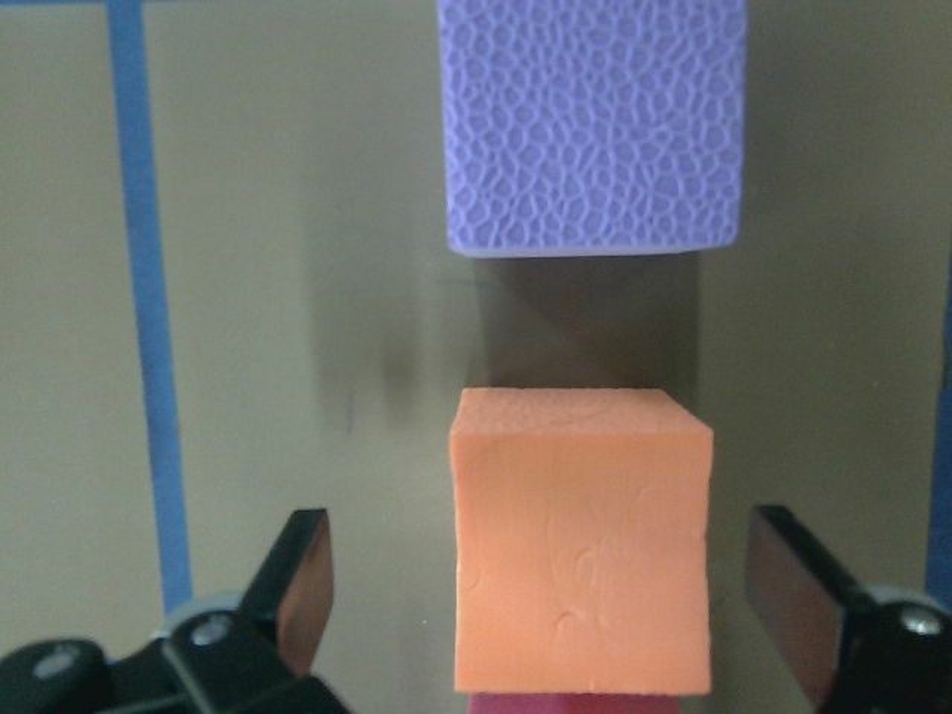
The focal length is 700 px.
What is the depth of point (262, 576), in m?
0.12
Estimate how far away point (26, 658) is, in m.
0.09
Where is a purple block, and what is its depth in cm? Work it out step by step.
Pixel: (592, 112)
Opposite edges: (445, 128), (741, 128)
Size in pixels = 741 − 445 = 296 px
Physical size ≈ 5.7 cm
Distance from the camera = focal length × physical size ÷ size in pixels = 700 × 5.7 ÷ 296 = 13.5 cm
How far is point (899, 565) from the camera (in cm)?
20.8
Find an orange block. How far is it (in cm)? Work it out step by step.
Pixel: (580, 484)
Opposite edges: (457, 540), (704, 542)
Size in pixels = √((704 − 457)² + (542 − 540)²) = 247 px
Physical size ≈ 5.4 cm
Distance from the camera = focal length × physical size ÷ size in pixels = 700 × 5.4 ÷ 247 = 15.3 cm
